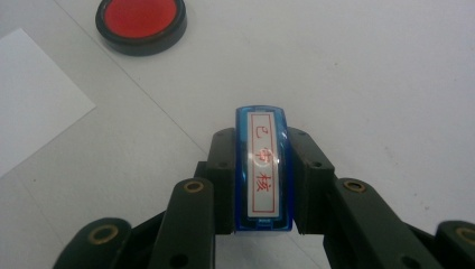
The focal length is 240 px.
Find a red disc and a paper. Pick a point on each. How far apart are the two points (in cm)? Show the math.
Red disc: at (137, 19), depth ≈ 18.4 cm
Paper: at (45, 103), depth ≈ 16.8 cm
Gap across the image ≈ 8.8 cm
Depth gap = 18.4 − 16.8 = 1.6 cm
Total distance = √(gap across the image² + depth gap²) = √(8.8² + 1.6²) = 8.9 cm
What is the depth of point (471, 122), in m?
0.165
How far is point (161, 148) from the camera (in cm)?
15.5
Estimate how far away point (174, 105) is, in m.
0.168
